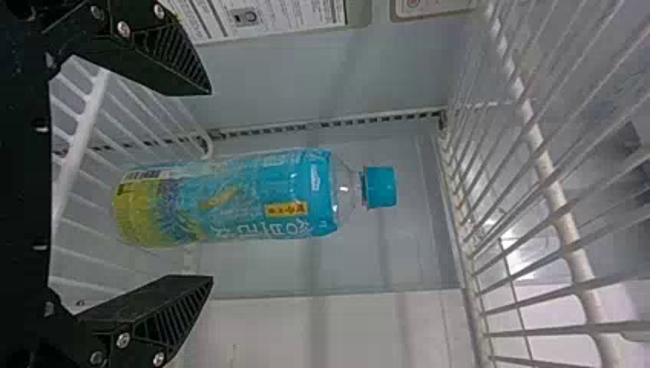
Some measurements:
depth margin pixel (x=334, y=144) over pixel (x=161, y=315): 29.0 cm
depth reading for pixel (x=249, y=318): 32.9 cm
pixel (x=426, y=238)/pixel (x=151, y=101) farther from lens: pixel (x=426, y=238)
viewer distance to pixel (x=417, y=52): 30.1 cm
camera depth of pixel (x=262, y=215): 22.8 cm
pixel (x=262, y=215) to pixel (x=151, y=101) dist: 16.8 cm
